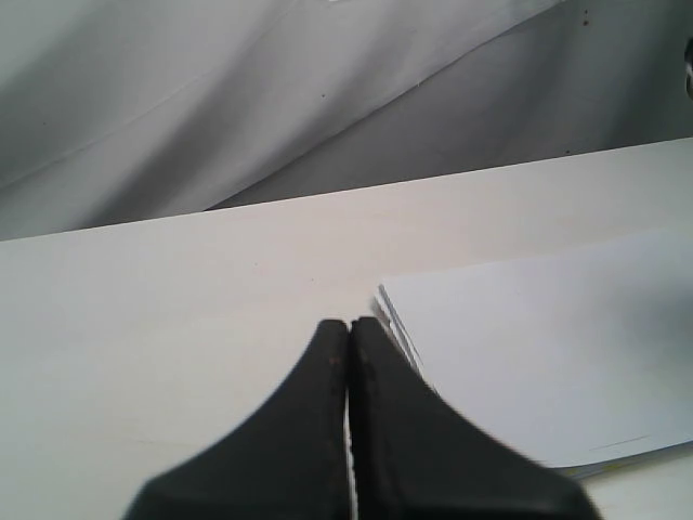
> Judge whether the paper @ 541,347 lies more than 80 cm away from the camera.
No.
> Is the surface at 332,67 in front of the surface at 617,66, as seen from the camera?
Yes.
> Estimate, in the real 3D scene, the distance from the paper @ 541,347 to the surface at 678,213.
About 28.6 cm.
> How far back from the lens is the surface at 661,150?
About 74.1 cm.
> What's the distance from my viewpoint to the surface at 118,189?
About 91.0 cm.
> From this vantage point, how far off is the surface at 504,467?
About 6.2 cm.
> Determine whether the surface at 678,213 or the surface at 304,187 is closer to the camera.
The surface at 678,213.
> I'd like to know the distance between the surface at 504,467 and the surface at 304,187.
About 97.7 cm.
